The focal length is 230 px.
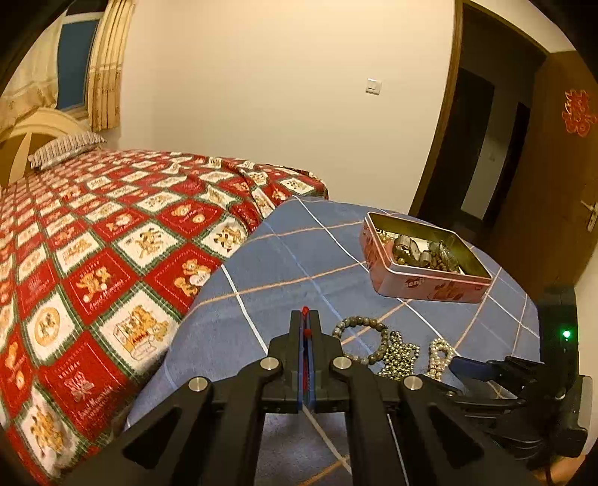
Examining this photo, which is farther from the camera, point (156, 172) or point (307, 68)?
point (307, 68)

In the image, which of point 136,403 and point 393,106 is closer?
point 136,403

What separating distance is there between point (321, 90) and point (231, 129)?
2.321 feet

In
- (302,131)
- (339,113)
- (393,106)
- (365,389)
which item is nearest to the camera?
(365,389)

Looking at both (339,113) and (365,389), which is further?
(339,113)

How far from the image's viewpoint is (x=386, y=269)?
0.837ft

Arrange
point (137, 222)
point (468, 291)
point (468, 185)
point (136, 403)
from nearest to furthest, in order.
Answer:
1. point (136, 403)
2. point (468, 291)
3. point (137, 222)
4. point (468, 185)

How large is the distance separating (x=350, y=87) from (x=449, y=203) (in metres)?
2.341

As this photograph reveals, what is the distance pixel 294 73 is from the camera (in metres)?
1.136

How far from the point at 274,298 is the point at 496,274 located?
45.0cm

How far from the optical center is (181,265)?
25.9 cm

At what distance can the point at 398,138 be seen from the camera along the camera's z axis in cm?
119.0

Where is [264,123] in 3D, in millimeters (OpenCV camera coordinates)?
(-255, -923, 1376)

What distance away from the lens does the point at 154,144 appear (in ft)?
5.512

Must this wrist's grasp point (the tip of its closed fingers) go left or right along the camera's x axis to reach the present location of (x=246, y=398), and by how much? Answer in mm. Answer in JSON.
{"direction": "left", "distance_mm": 17}

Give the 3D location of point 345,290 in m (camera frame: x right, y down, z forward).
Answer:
(0.053, 0.039, 0.269)

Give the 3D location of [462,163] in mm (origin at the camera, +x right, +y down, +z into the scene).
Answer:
(2118, -1235, 2289)

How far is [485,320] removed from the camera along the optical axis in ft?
0.823

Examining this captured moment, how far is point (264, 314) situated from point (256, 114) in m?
1.568

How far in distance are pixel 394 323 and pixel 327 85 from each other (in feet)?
4.780

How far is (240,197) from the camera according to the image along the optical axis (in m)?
0.418

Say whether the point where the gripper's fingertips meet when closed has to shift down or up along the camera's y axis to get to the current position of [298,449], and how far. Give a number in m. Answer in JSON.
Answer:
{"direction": "down", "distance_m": 0.095}

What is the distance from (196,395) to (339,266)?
0.853 ft

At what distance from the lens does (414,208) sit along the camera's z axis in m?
1.398

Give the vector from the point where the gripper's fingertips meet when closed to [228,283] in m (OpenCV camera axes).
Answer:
(-0.075, -0.007, 0.100)

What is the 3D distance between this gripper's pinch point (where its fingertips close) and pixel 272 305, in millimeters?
98

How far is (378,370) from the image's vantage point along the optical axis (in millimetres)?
186
